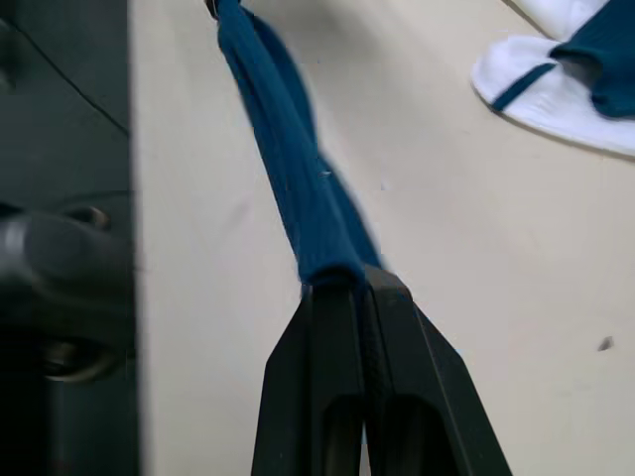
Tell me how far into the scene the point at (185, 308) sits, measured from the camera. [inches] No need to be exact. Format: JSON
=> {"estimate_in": 6}
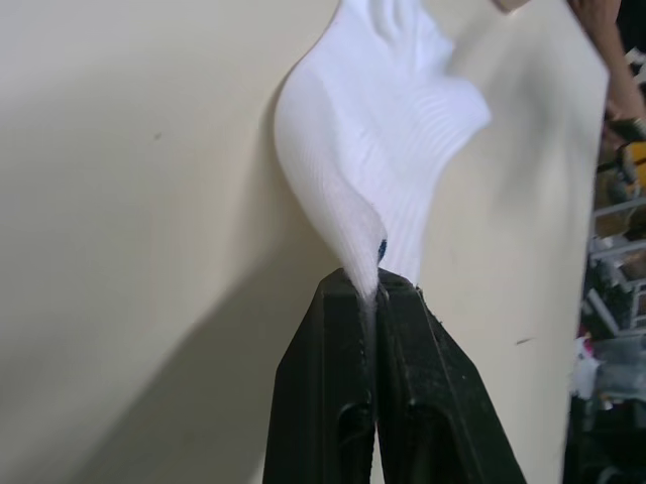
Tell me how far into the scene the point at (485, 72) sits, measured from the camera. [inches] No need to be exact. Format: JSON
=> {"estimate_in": 11}
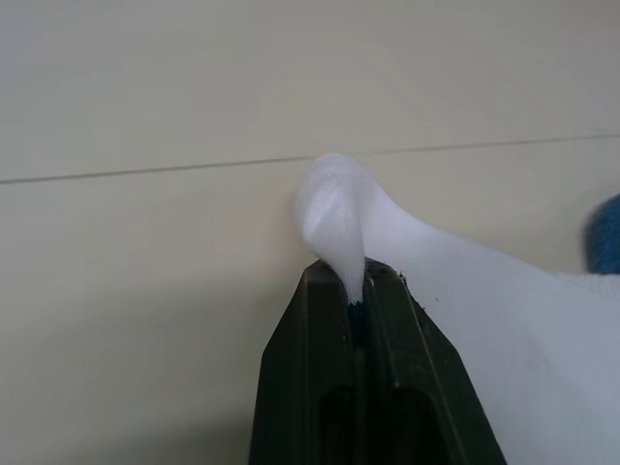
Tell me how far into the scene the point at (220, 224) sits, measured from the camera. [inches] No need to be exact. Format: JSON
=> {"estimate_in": 5}
